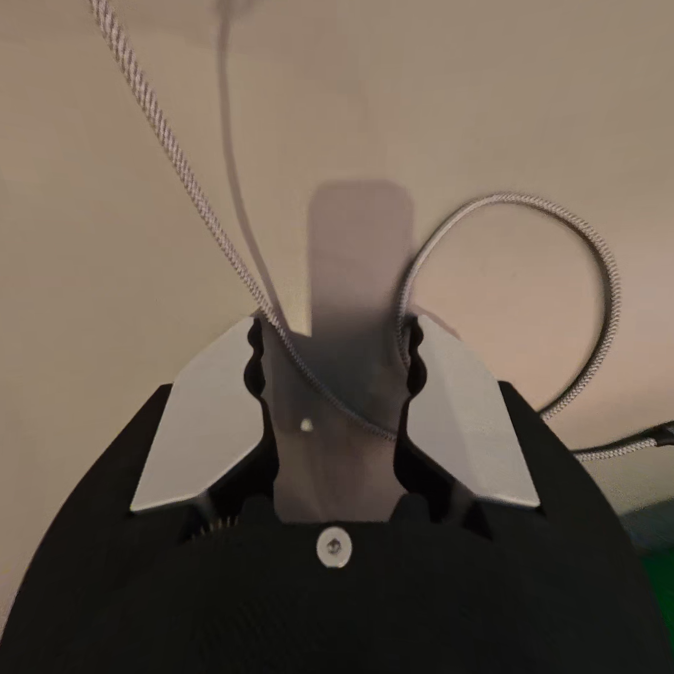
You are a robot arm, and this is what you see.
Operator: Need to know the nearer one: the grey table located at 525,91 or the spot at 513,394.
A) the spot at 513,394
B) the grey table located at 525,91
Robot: A
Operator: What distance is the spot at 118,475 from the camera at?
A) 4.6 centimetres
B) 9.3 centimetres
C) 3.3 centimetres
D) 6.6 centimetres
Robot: D
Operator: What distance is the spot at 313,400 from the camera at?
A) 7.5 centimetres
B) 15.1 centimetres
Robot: B
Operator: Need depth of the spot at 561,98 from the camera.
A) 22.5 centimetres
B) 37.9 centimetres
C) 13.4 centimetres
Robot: C
